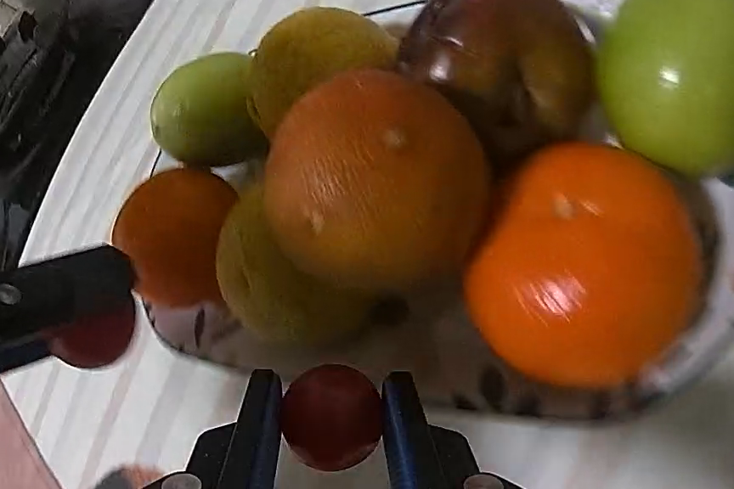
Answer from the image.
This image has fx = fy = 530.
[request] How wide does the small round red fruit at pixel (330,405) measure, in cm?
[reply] 2.5 centimeters
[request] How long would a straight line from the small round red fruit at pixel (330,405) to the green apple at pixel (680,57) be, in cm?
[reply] 12.1 centimeters
